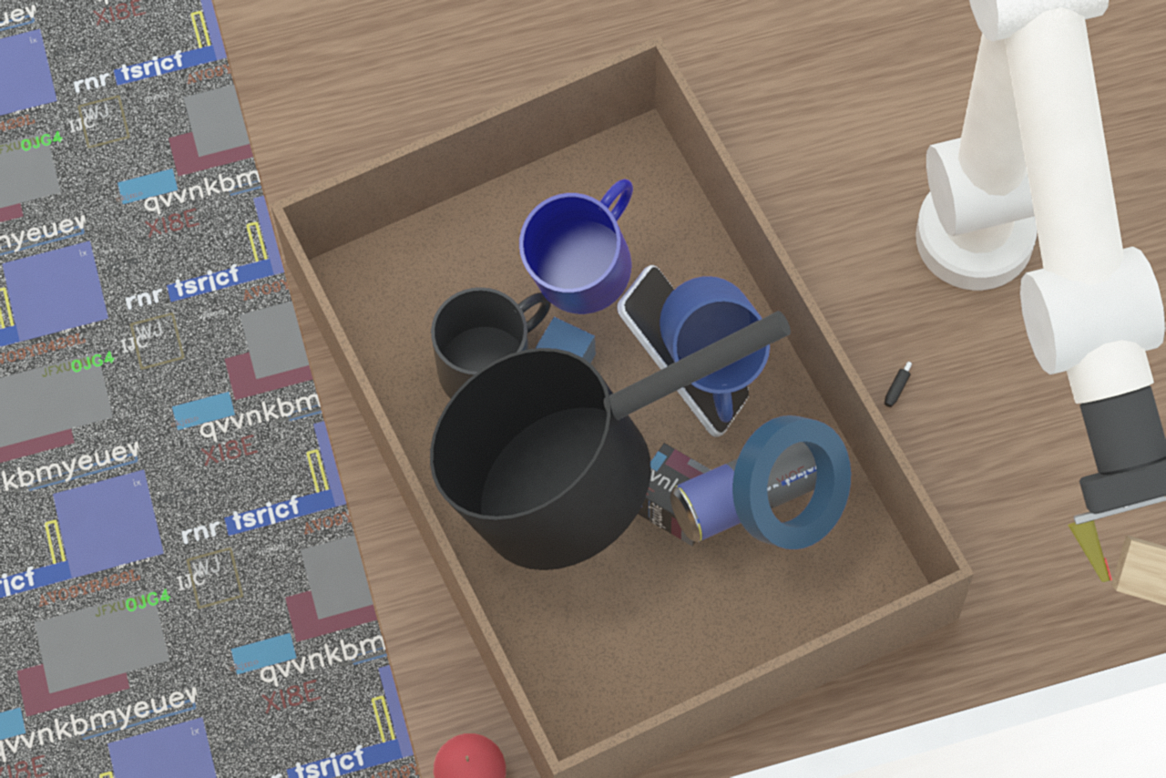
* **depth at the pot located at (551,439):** 2.4 m
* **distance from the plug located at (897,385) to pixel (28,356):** 1.4 m
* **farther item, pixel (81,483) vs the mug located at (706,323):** Pixel (81,483)
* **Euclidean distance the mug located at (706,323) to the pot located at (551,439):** 0.2 m
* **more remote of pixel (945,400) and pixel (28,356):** Pixel (28,356)
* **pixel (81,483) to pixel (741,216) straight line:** 1.3 m
